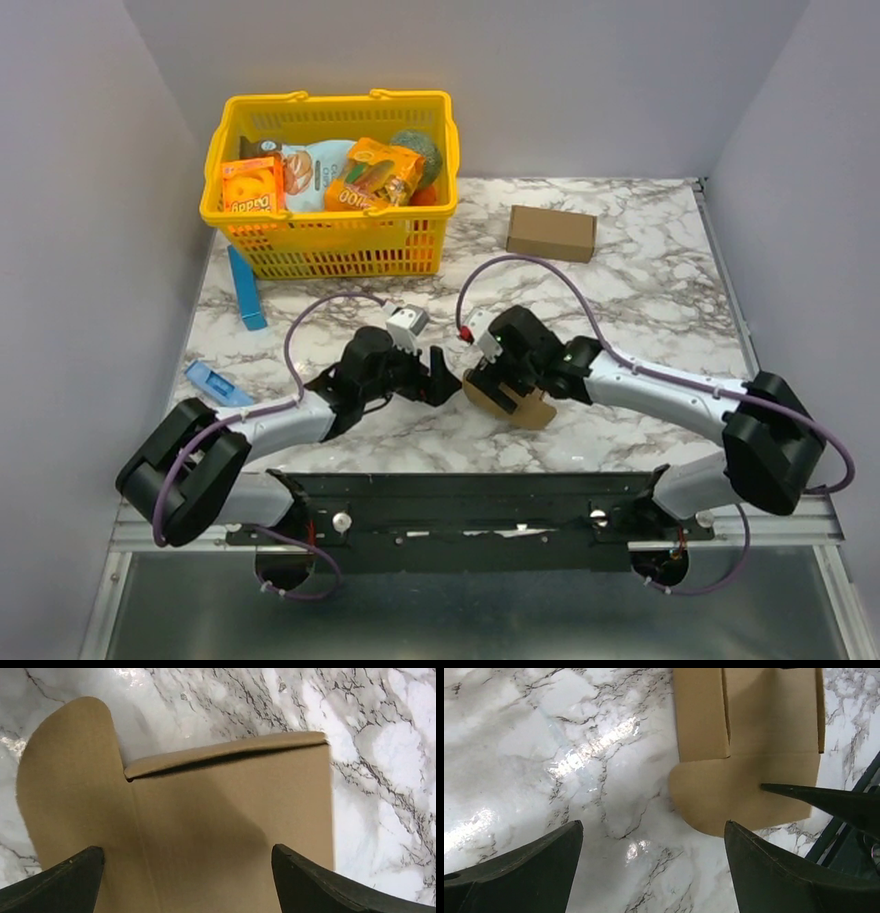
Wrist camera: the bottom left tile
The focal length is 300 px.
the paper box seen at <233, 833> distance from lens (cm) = 16
